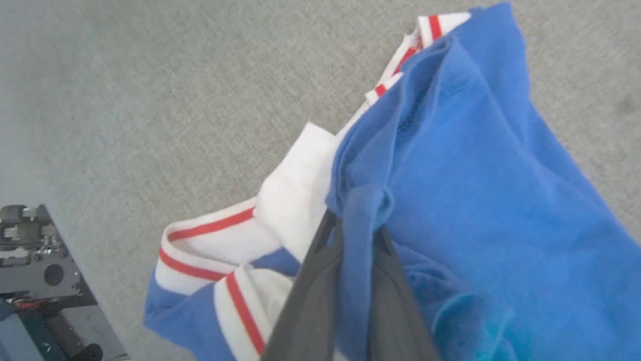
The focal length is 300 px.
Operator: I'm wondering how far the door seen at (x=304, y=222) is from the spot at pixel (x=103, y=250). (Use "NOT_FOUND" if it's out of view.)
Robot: NOT_FOUND
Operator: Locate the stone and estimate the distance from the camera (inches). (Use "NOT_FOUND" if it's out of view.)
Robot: NOT_FOUND
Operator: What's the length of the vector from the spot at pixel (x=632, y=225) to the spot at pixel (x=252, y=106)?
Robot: 7.3 inches
